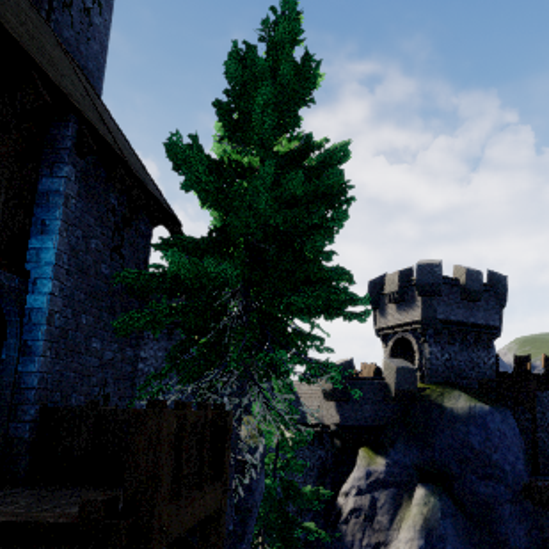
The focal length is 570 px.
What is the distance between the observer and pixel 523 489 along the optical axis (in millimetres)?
25280

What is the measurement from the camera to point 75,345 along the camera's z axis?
11.3 m

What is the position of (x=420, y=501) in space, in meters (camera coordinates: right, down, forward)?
(6.61, 10.22, 24.42)

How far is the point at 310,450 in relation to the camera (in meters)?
33.4

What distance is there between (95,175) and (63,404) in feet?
14.6

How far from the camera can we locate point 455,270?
32.3m

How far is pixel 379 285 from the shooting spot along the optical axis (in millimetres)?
35665

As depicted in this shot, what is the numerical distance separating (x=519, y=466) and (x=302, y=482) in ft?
42.9

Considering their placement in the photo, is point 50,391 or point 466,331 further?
point 466,331

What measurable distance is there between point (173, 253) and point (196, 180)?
248cm

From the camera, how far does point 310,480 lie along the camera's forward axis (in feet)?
108

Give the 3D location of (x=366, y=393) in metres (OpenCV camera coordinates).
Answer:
(5.08, 6.40, 29.68)

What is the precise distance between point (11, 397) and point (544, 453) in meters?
31.8

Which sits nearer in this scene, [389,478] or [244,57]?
[244,57]

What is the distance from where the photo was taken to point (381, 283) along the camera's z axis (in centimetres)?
3565

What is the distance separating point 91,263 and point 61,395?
2607 mm

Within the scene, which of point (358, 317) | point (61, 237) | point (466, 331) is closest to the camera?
point (61, 237)

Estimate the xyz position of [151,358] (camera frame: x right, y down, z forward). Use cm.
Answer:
(-805, 587, 4081)

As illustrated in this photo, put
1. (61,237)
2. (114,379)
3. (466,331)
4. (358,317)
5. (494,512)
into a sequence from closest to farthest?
1. (61,237)
2. (358,317)
3. (114,379)
4. (494,512)
5. (466,331)

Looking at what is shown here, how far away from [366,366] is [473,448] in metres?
10.1

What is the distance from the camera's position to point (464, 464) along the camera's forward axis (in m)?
26.0

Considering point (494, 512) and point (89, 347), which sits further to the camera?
point (494, 512)

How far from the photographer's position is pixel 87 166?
11674 mm
